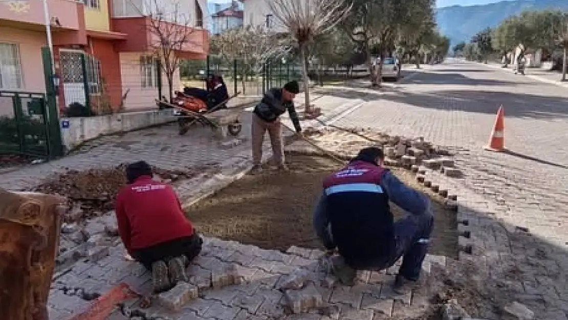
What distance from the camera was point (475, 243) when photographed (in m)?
4.51

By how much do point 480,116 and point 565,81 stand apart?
24.4 meters

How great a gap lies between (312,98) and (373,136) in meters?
9.93

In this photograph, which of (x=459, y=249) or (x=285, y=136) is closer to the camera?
(x=459, y=249)

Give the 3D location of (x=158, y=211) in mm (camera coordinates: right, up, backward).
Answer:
(-956, -391, -3406)

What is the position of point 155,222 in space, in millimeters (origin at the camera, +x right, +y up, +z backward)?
(-983, -477, -3402)

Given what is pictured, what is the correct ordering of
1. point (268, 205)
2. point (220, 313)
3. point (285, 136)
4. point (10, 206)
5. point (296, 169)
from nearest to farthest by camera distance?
point (10, 206) → point (220, 313) → point (268, 205) → point (296, 169) → point (285, 136)

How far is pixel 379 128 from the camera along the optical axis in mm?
11945

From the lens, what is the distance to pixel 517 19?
54844 millimetres

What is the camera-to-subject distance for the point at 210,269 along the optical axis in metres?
3.70

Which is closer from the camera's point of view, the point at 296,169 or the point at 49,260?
the point at 49,260

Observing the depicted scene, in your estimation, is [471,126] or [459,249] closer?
[459,249]

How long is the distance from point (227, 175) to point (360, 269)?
166 inches

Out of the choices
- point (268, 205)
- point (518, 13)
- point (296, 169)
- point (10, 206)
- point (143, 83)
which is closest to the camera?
point (10, 206)

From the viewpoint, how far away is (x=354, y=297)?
3305 millimetres

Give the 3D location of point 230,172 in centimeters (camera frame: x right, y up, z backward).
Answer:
(-90, -21, -747)

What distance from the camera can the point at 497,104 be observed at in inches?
710

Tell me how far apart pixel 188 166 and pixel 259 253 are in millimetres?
4231

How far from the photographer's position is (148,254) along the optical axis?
3432 mm

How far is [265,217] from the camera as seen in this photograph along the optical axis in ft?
16.8

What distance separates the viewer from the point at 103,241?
4445mm

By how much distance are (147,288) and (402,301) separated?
6.46ft

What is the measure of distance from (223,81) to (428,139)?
556cm
